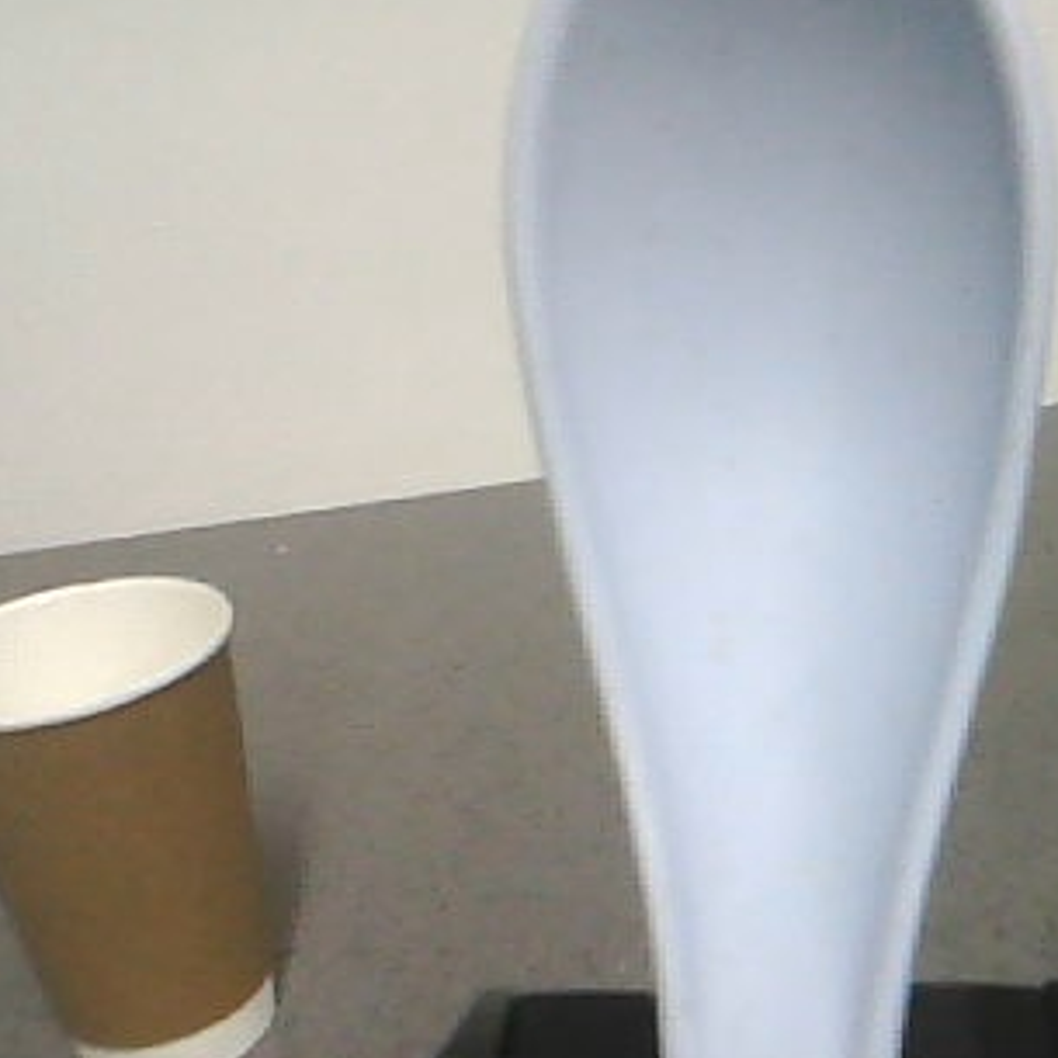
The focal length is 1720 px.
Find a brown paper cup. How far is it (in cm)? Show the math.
Position in the image: (130, 868)
Edge pixels: (34, 596), (260, 1038)
Apparent size = √((260 - 34)² + (1038 - 596)²) = 496 px
True size ≈ 14.6 cm
Depth = focal length · true size / apparent size = 1720 · 14.6 / 496 = 50.6 cm
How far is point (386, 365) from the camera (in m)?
0.915
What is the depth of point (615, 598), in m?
0.115
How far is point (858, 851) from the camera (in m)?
0.110
